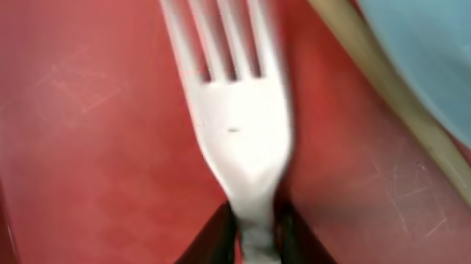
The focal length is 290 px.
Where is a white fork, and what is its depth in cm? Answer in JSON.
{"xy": [240, 113], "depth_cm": 7.4}
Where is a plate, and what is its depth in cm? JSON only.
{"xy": [450, 10], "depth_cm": 6.2}
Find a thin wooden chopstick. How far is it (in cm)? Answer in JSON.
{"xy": [343, 20], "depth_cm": 6.6}
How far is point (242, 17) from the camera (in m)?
0.065
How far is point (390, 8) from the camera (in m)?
0.061
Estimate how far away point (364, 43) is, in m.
0.068
